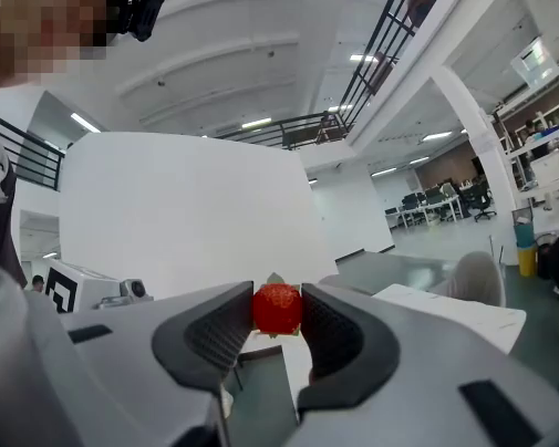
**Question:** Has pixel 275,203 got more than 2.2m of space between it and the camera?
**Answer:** no

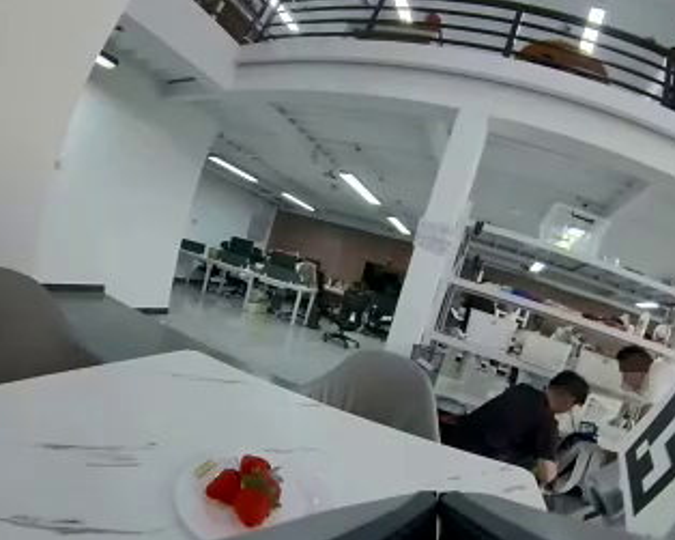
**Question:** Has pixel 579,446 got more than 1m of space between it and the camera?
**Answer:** yes

